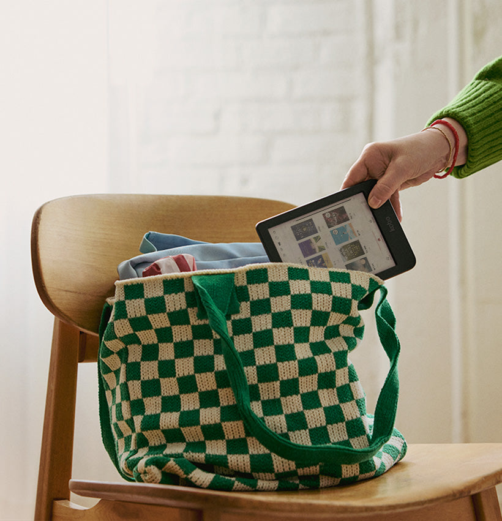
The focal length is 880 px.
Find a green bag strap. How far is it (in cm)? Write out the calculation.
Pixel: (243, 390)
Endpoints: (191, 278), (388, 438)
Size in the image = sqrt((388 - 191)^2 + (438 - 278)^2) = 254 px
True size ≈ 27.8 cm
Distance from the camera = focal length * true size / size in the image = 880 * 27.8 / 254 = 96.3 cm
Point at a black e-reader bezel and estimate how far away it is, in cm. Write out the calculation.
Pixel: (335, 200)
Endpoints: (257, 223), (405, 236)
Size in the image = sqrt((405 - 257)^2 + (236 - 223)^2) = 149 px
True size ≈ 18.7 cm
Distance from the camera = focal length * true size / size in the image = 880 * 18.7 / 149 = 110.4 cm
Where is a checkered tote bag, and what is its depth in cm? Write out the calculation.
Pixel: (245, 378)
Endpoints: (100, 373), (397, 386)
Size in the image = sqrt((397 - 100)^2 + (386 - 373)^2) = 297 px
True size ≈ 34.1 cm
Distance from the camera = focal length * true size / size in the image = 880 * 34.1 / 297 = 101.0 cm
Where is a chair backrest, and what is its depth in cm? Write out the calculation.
Pixel: (117, 238)
Endpoints: (33, 269), (290, 205)
Size in the image = sqrt((290 - 33)^2 + (269 - 205)^2) = 265 px
True size ≈ 35.7 cm
Distance from the camera = focal length * true size / size in the image = 880 * 35.7 / 265 = 118.6 cm
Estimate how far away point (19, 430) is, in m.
1.366
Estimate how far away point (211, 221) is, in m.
1.326
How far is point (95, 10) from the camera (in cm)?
151.6
